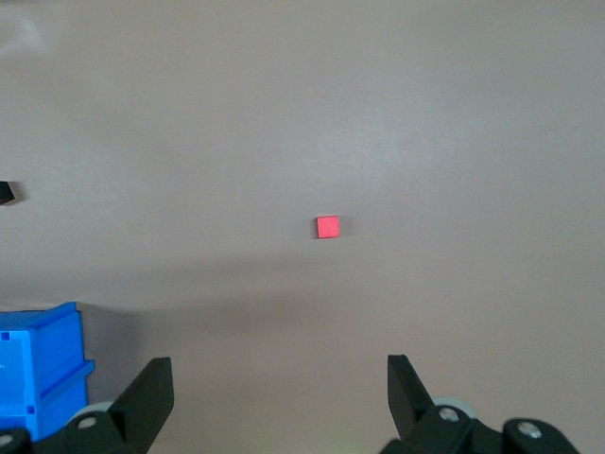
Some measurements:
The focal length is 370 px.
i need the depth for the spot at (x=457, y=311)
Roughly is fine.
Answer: It's about 67 centimeters away.
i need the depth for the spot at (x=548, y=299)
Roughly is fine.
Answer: It's about 66 centimeters away.
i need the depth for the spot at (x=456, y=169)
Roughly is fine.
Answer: It's about 65 centimeters away.
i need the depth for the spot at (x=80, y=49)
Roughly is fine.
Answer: It's about 65 centimeters away.
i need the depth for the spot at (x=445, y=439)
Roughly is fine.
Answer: It's about 9 centimeters away.
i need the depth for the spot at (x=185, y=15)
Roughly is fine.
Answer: It's about 64 centimeters away.
